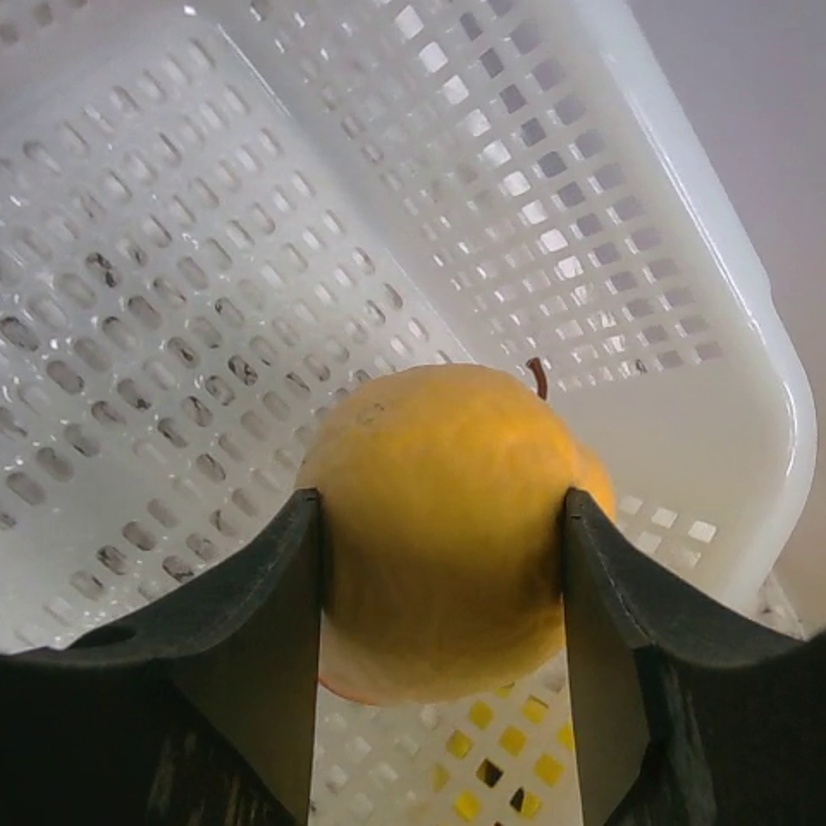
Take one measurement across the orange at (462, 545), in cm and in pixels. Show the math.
Real span ≈ 6.8 cm
Edges: (440, 364), (480, 691)
Span in pixels = √((480 − 440)² + (691 − 364)²) = 329 px
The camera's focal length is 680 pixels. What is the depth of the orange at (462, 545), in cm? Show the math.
Distance = focal length × real span / span in pixels = 680 × 6.8 / 329 = 14.1 cm
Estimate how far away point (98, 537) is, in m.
0.195
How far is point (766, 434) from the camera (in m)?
0.219
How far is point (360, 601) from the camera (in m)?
0.126
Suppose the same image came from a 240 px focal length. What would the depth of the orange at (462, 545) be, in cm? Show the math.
Distance = focal length × real span / span in pixels = 240 × 6.8 / 329 = 5.0 cm
